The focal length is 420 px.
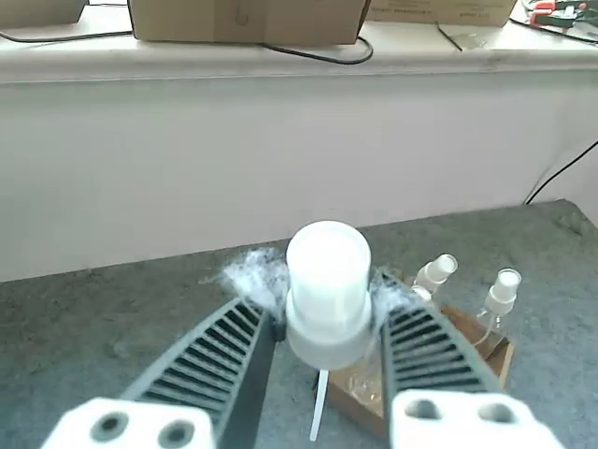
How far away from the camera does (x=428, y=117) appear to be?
504mm

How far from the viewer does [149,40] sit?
13.23 inches

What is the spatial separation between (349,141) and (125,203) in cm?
26.0

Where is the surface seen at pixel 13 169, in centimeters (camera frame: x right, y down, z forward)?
(-26.7, -5.1, 39.4)

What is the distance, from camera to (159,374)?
3.51 inches

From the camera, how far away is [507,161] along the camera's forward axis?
0.606m

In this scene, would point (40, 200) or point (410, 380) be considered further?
point (40, 200)

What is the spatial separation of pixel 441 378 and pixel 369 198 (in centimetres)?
49.3

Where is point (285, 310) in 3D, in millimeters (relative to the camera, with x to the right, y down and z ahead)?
(-4, 24, 116)

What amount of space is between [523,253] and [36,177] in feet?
2.008

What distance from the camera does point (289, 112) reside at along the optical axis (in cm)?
44.0

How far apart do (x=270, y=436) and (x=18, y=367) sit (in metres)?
0.254

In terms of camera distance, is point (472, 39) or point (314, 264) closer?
point (314, 264)

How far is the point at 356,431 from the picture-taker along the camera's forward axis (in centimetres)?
39.8

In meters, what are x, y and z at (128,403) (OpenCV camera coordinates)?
(-0.031, 0.033, 0.078)

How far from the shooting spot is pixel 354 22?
13.69 inches

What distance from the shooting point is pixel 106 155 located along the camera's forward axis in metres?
0.412

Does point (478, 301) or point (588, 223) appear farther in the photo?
point (588, 223)

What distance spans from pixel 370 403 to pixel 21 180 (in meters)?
0.400

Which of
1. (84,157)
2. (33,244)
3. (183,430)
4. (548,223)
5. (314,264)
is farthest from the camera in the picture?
(548,223)

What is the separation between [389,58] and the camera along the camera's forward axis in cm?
39.8

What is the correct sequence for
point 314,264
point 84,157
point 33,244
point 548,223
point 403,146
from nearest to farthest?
point 314,264 < point 84,157 < point 33,244 < point 403,146 < point 548,223

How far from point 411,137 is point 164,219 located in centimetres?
31.2
